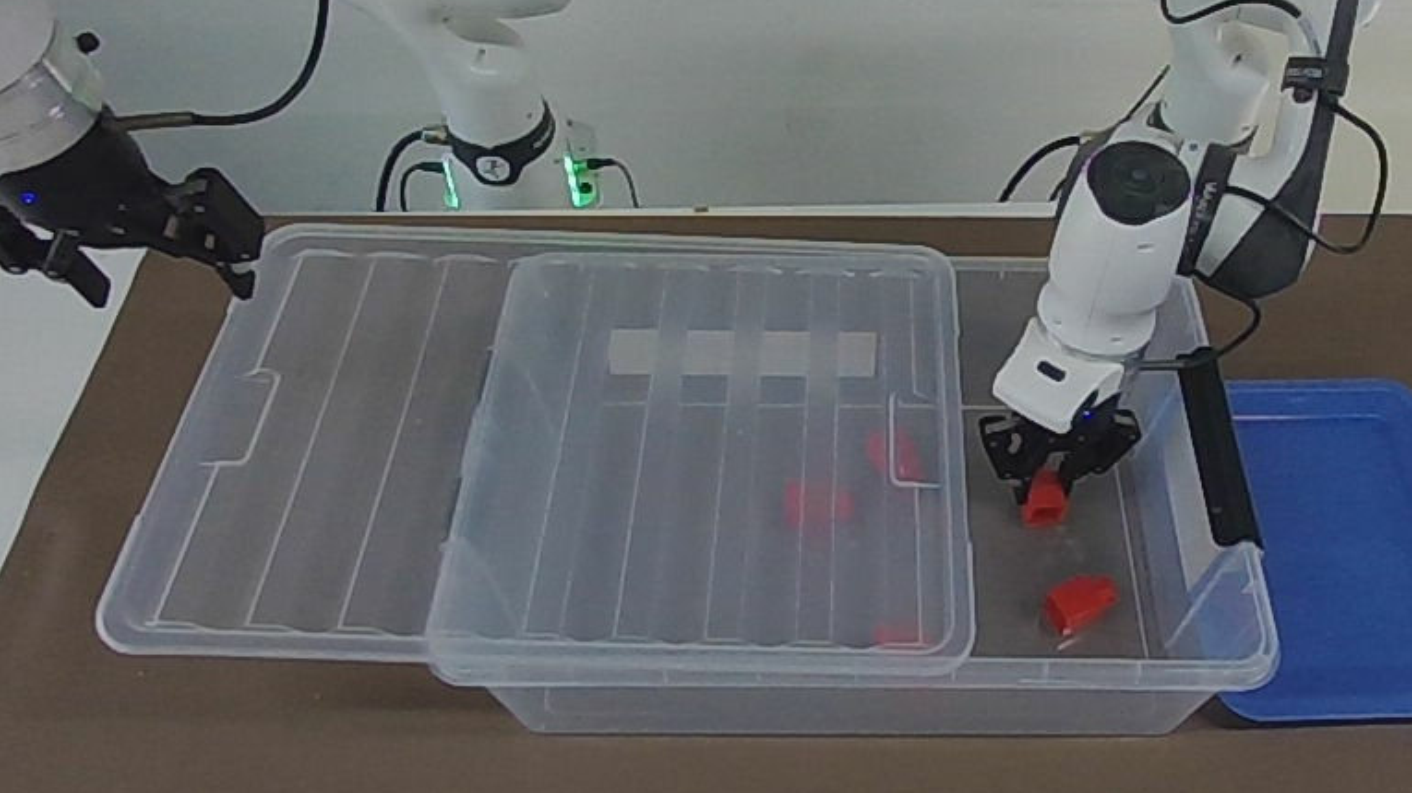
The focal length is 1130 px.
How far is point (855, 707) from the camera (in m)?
0.918
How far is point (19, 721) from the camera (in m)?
0.896
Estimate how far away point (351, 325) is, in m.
0.904
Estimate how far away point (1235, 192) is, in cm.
79.9
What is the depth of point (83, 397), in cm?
108.3
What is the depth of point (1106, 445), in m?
0.955
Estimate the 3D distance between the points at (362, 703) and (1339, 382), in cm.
91.8
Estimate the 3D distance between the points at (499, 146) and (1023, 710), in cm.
84.2
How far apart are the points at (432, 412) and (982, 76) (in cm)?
126.8
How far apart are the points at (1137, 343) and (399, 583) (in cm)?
54.3
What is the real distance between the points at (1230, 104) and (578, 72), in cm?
106.4
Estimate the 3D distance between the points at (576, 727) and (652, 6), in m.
1.217
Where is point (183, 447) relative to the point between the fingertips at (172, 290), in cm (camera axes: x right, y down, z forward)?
-4.2, 10.3, 8.3
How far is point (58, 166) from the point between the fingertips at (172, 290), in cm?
16.2
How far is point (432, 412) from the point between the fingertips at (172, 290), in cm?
18.9
